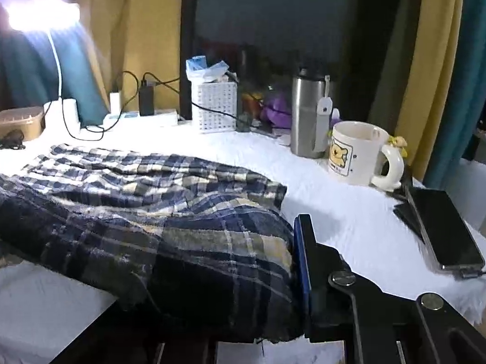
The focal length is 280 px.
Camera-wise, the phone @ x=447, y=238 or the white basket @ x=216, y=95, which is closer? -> It's the phone.
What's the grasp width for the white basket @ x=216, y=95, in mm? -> 99mm wide.
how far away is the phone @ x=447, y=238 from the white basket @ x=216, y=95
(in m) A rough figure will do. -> Somewhere around 0.51m.
